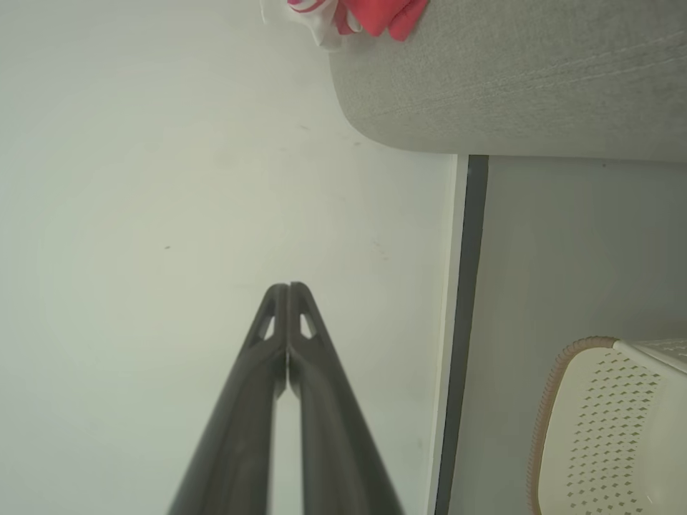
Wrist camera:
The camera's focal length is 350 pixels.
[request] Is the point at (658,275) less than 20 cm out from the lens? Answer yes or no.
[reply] No
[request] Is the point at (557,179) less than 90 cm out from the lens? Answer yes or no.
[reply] Yes
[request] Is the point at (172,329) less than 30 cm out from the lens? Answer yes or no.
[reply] No
